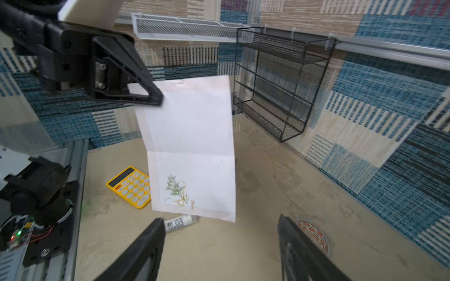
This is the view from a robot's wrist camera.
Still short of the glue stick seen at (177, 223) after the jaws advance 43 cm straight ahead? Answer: No
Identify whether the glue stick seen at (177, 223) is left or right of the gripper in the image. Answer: Left
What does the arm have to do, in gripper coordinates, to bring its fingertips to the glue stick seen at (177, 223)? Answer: Left: 10.5 cm, then down: 25.1 cm, then forward: 19.2 cm
